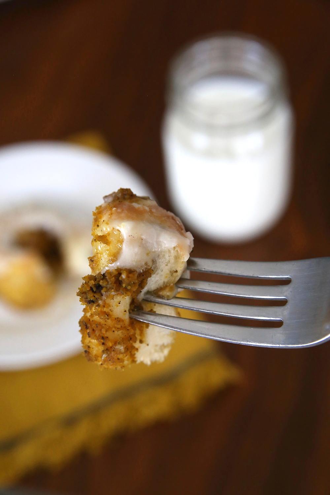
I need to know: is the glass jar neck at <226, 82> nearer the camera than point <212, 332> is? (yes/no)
no
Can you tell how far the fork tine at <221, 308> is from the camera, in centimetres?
The fork tine at <221, 308> lies at roughly 24.7 centimetres from the camera.
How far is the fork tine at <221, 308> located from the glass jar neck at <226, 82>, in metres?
Taking depth into account, the fork tine at <221, 308> and the glass jar neck at <226, 82> are 0.275 metres apart.
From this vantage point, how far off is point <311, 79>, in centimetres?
Along the camera's viewing axis, point <311, 79> is 56.2 centimetres out.
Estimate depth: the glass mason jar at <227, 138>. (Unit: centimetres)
The glass mason jar at <227, 138> lies at roughly 45.8 centimetres from the camera.
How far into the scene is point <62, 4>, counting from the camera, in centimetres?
The range from the camera to point <62, 4> is 60.8 centimetres.
